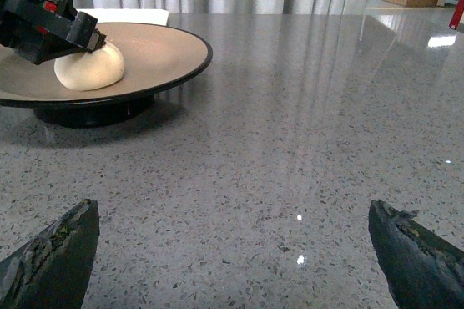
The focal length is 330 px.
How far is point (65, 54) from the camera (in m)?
0.262
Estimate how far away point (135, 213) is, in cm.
19.0
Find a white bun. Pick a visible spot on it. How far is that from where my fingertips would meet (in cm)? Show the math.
Where the fingertips would meet: at (225, 209), depth ≈ 10.0 cm
White bun: at (81, 72), depth ≈ 27.9 cm
Forward = object depth - fingertip depth = 27.9 - 10.0 = 17.9 cm
Right of the fingertips ≈ -10.7 cm
Down from the fingertips ≈ -7.5 cm
Straight-line distance = √(forward² + right² + down²) = √(17.9² + (-10.7)² + (-7.5)²) = 22.2 cm
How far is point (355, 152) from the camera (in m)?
0.246
